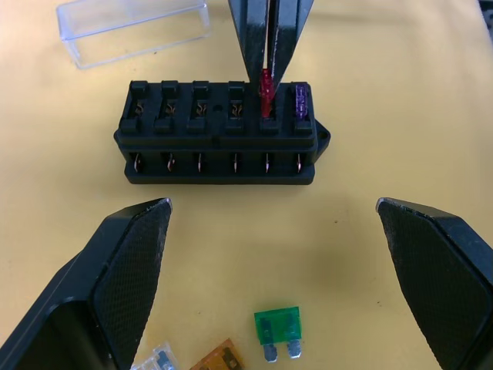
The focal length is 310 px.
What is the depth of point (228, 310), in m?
0.119
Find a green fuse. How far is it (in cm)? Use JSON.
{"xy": [278, 325], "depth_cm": 11.0}
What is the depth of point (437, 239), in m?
0.071
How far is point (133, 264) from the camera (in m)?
0.071
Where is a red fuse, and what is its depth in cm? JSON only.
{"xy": [267, 92], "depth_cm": 12.2}
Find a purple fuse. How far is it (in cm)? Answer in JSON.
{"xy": [302, 108], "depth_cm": 12.5}
